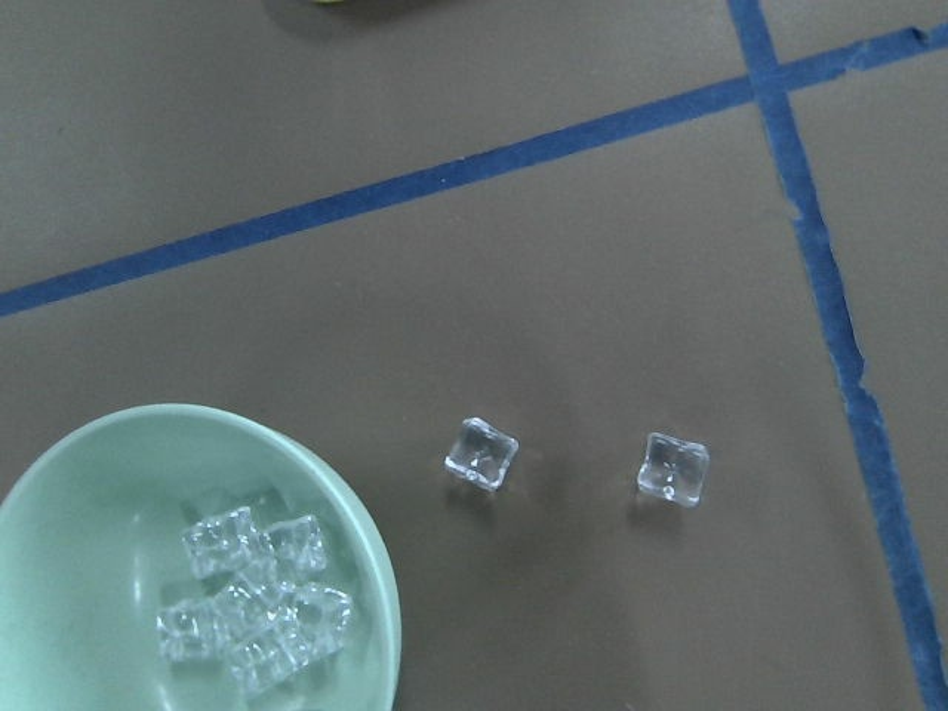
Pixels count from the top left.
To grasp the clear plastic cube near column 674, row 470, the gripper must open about 1.9 centimetres.
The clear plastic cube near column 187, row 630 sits 24.4 centimetres from the camera.
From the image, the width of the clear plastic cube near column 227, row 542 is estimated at 2.6 centimetres.
